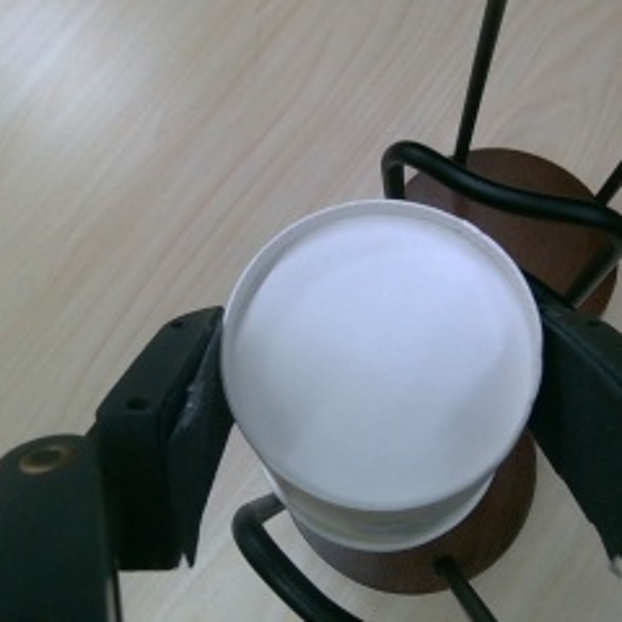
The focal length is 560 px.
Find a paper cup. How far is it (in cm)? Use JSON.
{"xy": [382, 351], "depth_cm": 9.0}
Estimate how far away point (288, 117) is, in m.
0.30
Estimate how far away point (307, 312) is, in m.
0.09
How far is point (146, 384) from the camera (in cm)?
7.5
